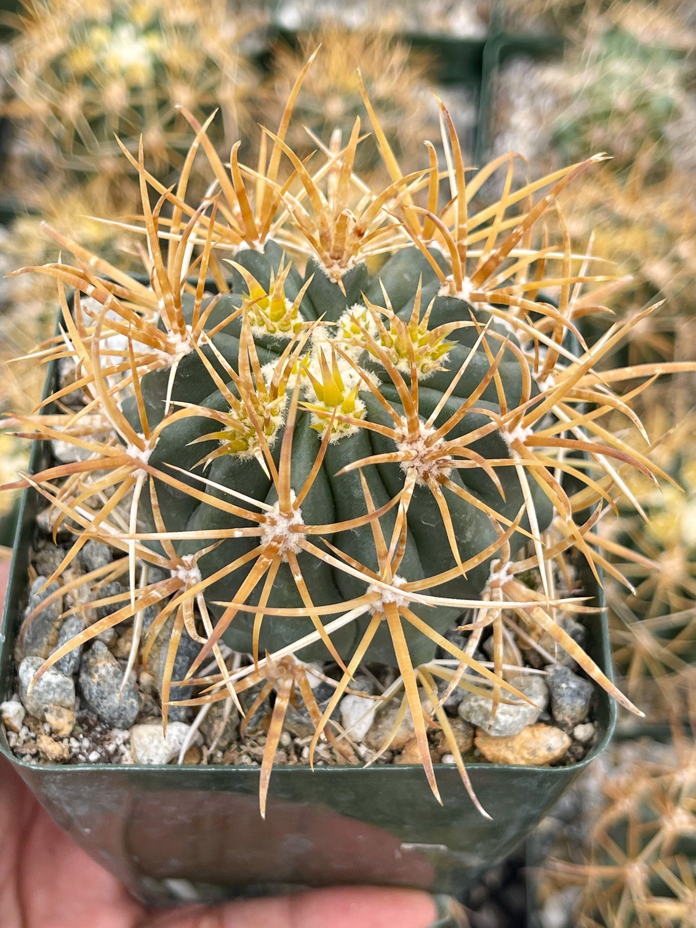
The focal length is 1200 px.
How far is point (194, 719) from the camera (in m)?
0.22
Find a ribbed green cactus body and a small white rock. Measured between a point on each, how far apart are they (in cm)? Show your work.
Ribbed green cactus body: pixel (338, 456), depth: about 18.4 cm
Small white rock: pixel (157, 742), depth: about 21.4 cm
Difference in the image plane: about 6.1 cm
Depth difference = 21.4 - 18.4 = 3.0 cm
Total distance = sqrt(difference in the image plane^2 + depth difference^2) = sqrt(6.1^2 + 3.0^2) = 6.8 cm
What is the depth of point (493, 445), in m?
0.19
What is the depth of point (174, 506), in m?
0.20
